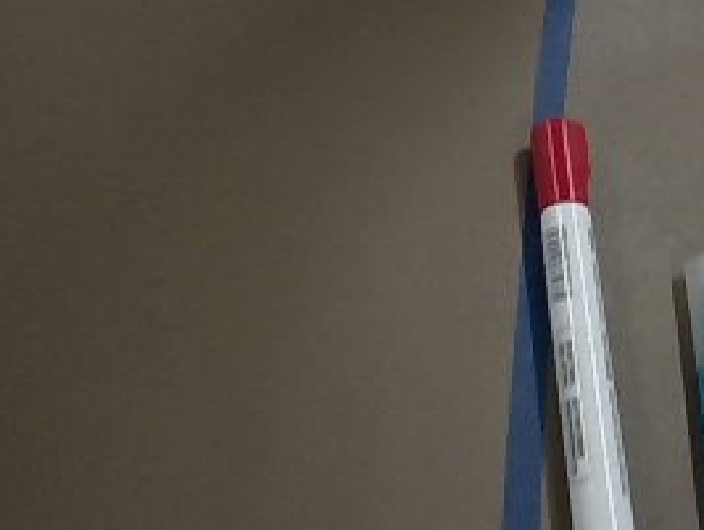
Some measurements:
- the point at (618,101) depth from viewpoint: 15.3 inches
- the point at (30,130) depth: 13.9 inches
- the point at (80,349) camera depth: 12.7 inches
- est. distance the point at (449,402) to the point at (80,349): 3.8 inches
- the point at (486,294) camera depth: 13.6 inches
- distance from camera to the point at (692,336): 13.7 inches
